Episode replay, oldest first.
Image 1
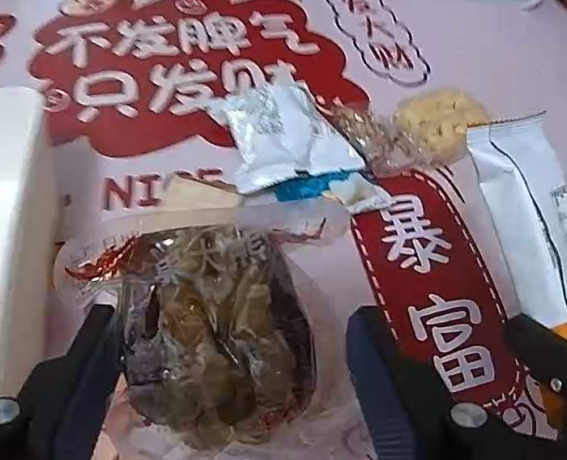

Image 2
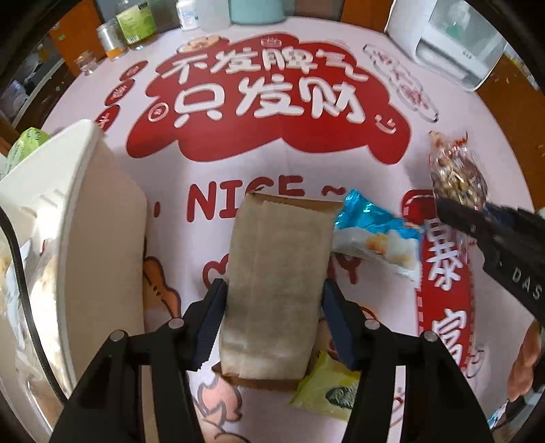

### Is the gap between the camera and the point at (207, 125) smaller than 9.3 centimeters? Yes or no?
No.

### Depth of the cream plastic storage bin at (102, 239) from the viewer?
The depth at the cream plastic storage bin at (102, 239) is 8.5 centimeters.

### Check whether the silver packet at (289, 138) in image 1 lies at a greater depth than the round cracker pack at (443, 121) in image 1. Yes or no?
No.

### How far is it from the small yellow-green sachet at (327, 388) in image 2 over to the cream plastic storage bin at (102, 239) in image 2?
distance from the small yellow-green sachet at (327, 388) in image 2 to the cream plastic storage bin at (102, 239) in image 2 is roughly 15.4 centimeters

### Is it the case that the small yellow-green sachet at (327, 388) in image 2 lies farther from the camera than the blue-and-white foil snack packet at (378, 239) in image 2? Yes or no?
No.

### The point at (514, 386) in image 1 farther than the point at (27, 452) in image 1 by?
The front-to-back separation from the point at (27, 452) in image 1 back to the point at (514, 386) in image 1 is 23.0 centimeters.

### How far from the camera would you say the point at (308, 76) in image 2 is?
Measured from the camera, the point at (308, 76) in image 2 is 20.1 centimeters away.

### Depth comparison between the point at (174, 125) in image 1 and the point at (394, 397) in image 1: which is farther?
Between the point at (174, 125) in image 1 and the point at (394, 397) in image 1, the greater distance from the camera belongs to the point at (174, 125) in image 1.

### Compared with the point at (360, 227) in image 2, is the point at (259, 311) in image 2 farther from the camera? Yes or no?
No.

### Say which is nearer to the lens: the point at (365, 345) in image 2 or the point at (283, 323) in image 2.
Of the point at (365, 345) in image 2 and the point at (283, 323) in image 2, nearest the camera position is the point at (365, 345) in image 2.

